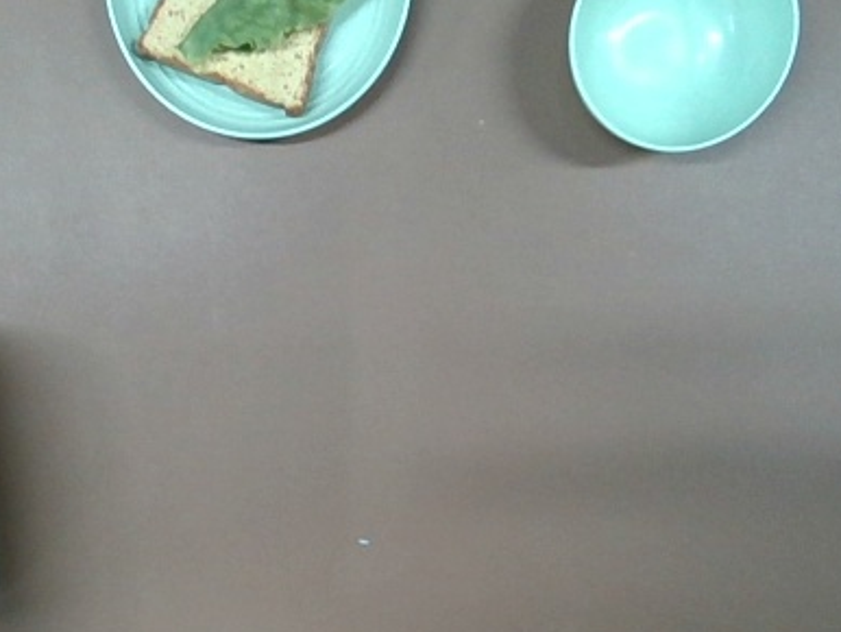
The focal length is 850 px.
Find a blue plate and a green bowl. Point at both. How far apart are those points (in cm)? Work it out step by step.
Blue plate: pixel (367, 29), depth ~ 55.3 cm
Green bowl: pixel (687, 14), depth ~ 53.7 cm
Difference across the image ~ 20.5 cm
Depth difference = 55.3 - 53.7 = 1.6 cm
Total distance = sqrt(difference across the image**2 + depth difference**2) = sqrt(20.5**2 + 1.6**2) = 20.6 cm
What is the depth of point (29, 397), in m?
0.63
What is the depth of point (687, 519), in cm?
62.0
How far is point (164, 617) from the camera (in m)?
0.66
